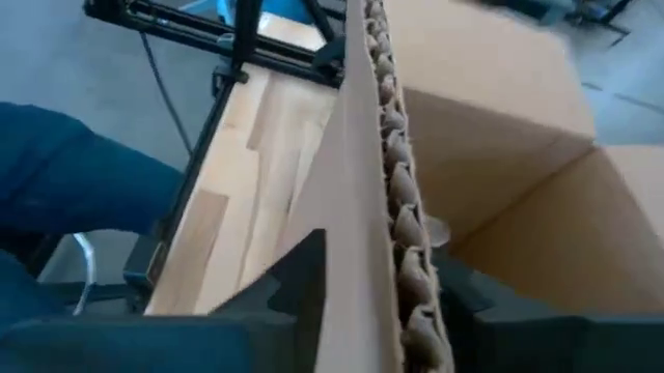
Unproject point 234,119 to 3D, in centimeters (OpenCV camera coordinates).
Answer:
(-16.0, -11.4, 56.0)

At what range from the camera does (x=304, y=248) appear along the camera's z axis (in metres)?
0.09

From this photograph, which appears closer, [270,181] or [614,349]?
[614,349]

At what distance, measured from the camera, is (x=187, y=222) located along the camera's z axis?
440 mm

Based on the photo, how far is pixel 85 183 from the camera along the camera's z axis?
21.24 inches

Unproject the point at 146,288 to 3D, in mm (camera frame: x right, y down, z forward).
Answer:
(-206, 112, 373)

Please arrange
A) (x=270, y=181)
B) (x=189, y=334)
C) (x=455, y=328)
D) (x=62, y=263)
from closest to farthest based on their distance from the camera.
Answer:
1. (x=189, y=334)
2. (x=455, y=328)
3. (x=270, y=181)
4. (x=62, y=263)

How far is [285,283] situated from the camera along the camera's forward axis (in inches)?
2.64

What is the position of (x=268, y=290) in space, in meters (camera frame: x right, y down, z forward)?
(-0.012, 0.020, 0.064)

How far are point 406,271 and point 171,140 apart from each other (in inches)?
52.64

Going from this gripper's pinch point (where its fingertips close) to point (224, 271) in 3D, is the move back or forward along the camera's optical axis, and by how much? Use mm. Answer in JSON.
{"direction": "forward", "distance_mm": 309}

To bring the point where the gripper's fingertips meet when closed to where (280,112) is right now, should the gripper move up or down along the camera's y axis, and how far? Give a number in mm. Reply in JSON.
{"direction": "up", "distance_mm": 153}

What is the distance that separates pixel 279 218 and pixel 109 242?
0.78 meters

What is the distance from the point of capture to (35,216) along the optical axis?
51.6 centimetres

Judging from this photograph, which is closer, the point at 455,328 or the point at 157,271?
the point at 455,328

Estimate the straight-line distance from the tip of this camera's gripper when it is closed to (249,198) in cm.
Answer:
39.8

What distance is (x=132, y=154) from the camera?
58.1 cm

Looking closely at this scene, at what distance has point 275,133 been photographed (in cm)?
56.7

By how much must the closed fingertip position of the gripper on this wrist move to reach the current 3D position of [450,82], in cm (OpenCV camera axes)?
(6.7, -8.7, 10.9)

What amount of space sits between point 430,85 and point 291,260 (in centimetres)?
17.4

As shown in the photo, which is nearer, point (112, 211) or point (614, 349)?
point (614, 349)

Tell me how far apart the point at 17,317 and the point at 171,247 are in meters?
0.19

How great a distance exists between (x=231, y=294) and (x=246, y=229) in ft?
0.29

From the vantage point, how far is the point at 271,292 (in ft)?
0.21

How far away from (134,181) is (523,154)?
21.92 inches

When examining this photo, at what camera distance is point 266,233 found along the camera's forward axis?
1.517 ft

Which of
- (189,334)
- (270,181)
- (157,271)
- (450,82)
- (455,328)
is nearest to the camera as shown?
(189,334)
